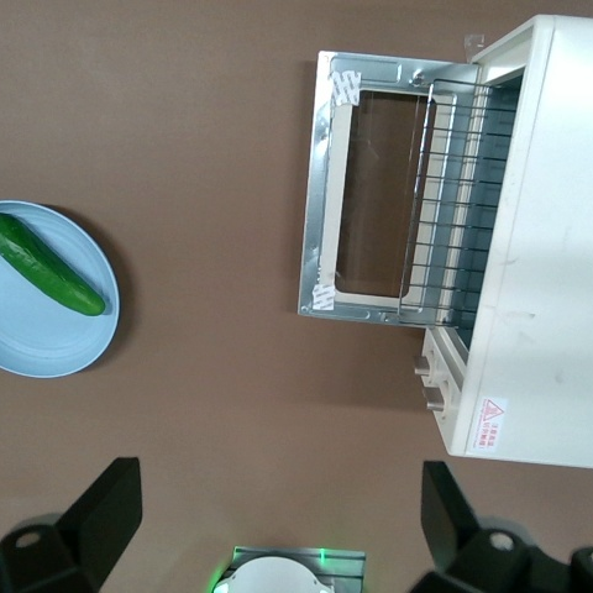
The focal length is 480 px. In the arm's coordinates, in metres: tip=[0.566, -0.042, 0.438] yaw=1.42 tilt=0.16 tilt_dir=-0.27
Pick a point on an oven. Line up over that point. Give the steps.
Oven: at (588, 247)
Spot straight below the gripper: (319, 242)
Error right in the picture ≈ 0.211 m
Error up in the picture ≈ 0.024 m
Picture right, in the arm's axes = (cos(yaw), sin(yaw)) = (cos(1.42), sin(1.42)) = (0.150, 0.989)
Picture up, in the arm's axes = (-sin(yaw), cos(yaw)) = (-0.989, 0.150)
Move = error right · picture right + error up · picture up = 0.211 · (0.150, 0.989) + 0.024 · (-0.989, 0.150) = (0.008, 0.212) m
Goal = tip + move = (0.566, -0.042) + (0.008, 0.212) = (0.574, 0.170) m
Length of the move = √(0.008² + 0.212²) = 0.212 m
Lined up to begin with (within 0.02 m)? 0.212 ≥ 0.02, so no
